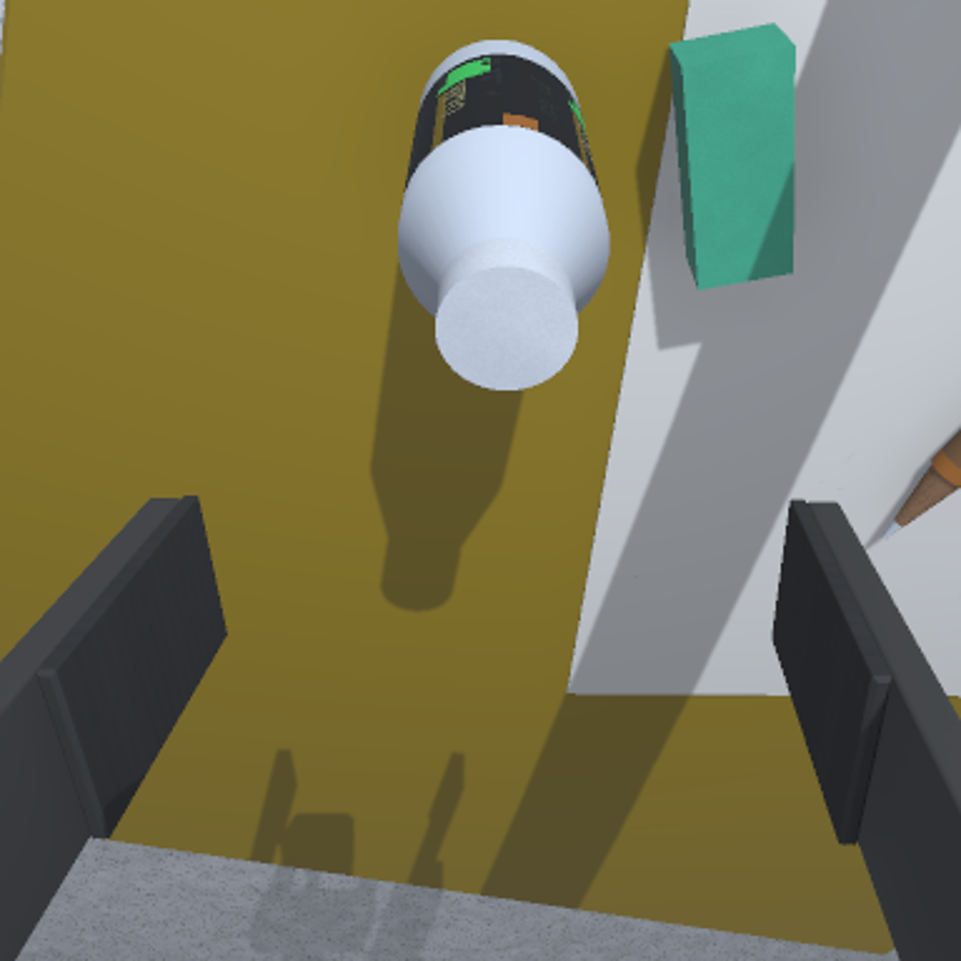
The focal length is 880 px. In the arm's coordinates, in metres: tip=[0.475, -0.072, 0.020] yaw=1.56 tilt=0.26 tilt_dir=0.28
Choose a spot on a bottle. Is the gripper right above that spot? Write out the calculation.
Bottle: pixel (501, 213)
Going straight down, the gripper lands at: (493, 283)
Gap right in the image: about 0.002 m
Gap up in the image: about 0.005 m
Image right, in the arm's axes = (cos(yaw), sin(yaw)) = (cos(1.56), sin(1.56)) = (0.011, 1.000)
Image up, in the arm's axes = (-sin(yaw), cos(yaw)) = (-1.000, 0.011)
Move = gap right * image right + gap up * image up = 0.002 * (0.011, 1.000) + 0.005 * (-1.000, 0.011) = (-0.005, 0.002) m
Goal = tip + move = (0.475, -0.072) + (-0.005, 0.002) = (0.470, -0.070) m
Length of the move = sqrt((-0.005)^2 + 0.002^2) = 0.005 m
Lined up (within 0.02 m)? 0.005 < 0.02, so yes
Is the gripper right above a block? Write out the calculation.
Block: pixel (737, 153)
Going straight down, the gripper lands at: (493, 283)
Gap right in the image: about 0.072 m
Gap up in the image: about -0.013 m (as if seen from straight overhead; perspective puts the point's pixel above the landing spot)
Image right, in the arm's axes = (cos(yaw), sin(yaw)) = (cos(1.56), sin(1.56)) = (0.011, 1.000)
Image up, in the arm's axes = (-sin(yaw), cos(yaw)) = (-1.000, 0.011)
Move = gap right * image right + gap up * image up = 0.072 * (0.011, 1.000) + (-0.013) * (-1.000, 0.011) = (0.014, 0.072) m
Goal = tip + move = (0.475, -0.072) + (0.014, 0.072) = (0.489, 0.000) m
Length of the move = sqrt(0.014^2 + 0.072^2) = 0.073 m
Lined up (within 0.02 m)? 0.073 >= 0.02, so no
